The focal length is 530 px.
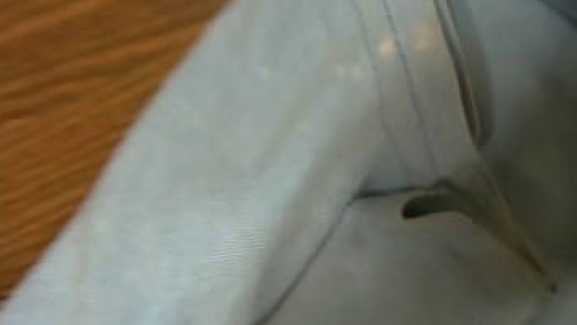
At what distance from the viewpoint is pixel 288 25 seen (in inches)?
4.67

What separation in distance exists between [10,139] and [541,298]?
0.504 ft

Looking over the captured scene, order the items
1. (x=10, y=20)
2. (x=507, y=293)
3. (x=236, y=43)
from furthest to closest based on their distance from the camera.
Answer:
(x=10, y=20), (x=236, y=43), (x=507, y=293)

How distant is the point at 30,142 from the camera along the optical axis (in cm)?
16.7

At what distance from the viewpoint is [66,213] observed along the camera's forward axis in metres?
0.166

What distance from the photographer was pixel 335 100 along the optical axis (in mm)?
113

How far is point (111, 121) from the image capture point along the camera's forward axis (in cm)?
15.5

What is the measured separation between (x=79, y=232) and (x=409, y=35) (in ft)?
0.333

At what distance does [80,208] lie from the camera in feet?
0.537

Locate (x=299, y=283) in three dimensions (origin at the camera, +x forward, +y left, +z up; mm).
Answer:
(121, -3, -28)

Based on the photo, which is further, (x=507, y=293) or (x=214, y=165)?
(x=214, y=165)

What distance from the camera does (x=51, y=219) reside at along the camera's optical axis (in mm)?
168

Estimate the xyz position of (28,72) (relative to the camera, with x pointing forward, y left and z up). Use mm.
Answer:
(164, 73, 25)

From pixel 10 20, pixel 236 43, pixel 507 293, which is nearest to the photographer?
pixel 507 293

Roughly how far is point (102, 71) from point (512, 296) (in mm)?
121

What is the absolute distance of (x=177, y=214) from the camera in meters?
0.138

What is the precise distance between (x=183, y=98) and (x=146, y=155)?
0.71 inches

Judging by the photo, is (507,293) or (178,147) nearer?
(507,293)

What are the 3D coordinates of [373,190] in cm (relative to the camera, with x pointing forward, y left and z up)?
(11.1, -1.8, -0.6)

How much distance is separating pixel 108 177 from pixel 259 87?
0.162 ft

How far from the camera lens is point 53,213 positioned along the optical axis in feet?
0.549

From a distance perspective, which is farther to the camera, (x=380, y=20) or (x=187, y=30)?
(x=187, y=30)
